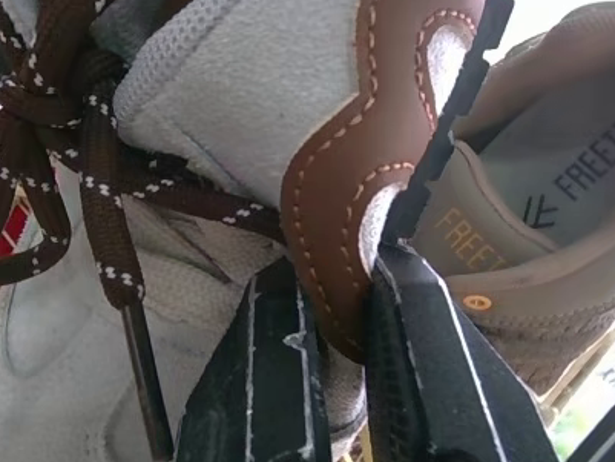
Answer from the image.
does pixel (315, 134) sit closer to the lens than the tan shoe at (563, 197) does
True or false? True
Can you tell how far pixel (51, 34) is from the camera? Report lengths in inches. 3.2 in
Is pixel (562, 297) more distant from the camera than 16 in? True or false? False
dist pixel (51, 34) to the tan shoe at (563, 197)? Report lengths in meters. 0.161 m
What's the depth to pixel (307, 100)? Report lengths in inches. 2.9 in
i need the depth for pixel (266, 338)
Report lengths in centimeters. 7.0 cm
